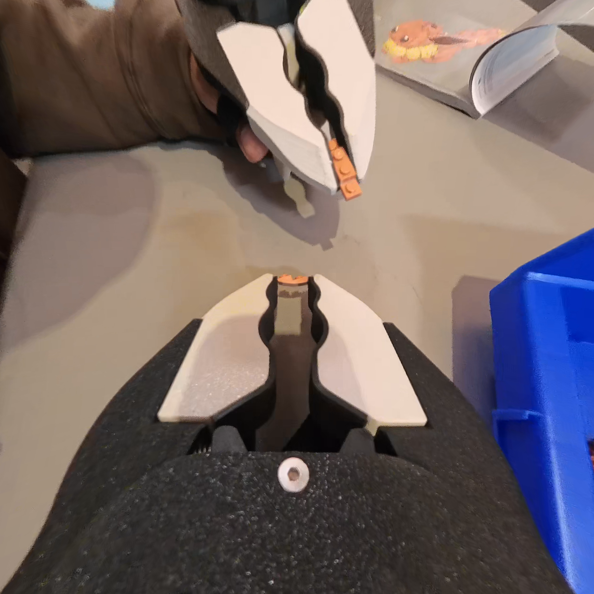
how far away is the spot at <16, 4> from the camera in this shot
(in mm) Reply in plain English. About 190mm.
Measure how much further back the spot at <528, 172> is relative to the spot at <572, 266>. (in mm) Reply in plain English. Estimated 97mm.
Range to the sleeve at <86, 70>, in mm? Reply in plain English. Approximately 203mm.
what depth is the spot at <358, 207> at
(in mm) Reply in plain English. It's 204mm away.
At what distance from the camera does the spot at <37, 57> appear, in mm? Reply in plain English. Roughly 200mm.
